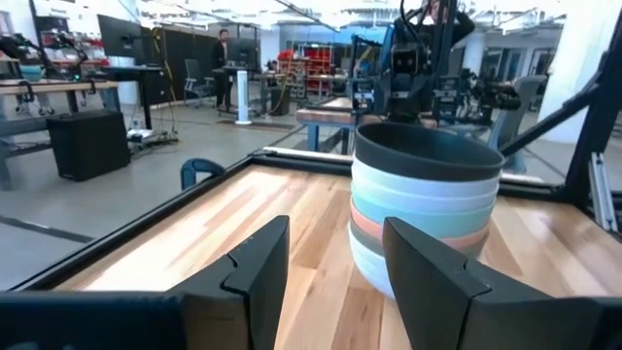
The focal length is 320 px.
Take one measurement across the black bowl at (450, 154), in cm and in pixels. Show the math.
Physical size: about 13.3 cm
Opposite edges: (356, 140), (501, 169)
Size in the image = sqrt((501 - 356)^2 + (169 - 140)^2) = 148 px
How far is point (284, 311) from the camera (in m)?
0.341
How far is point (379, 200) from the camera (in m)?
0.298
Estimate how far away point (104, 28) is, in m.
3.415
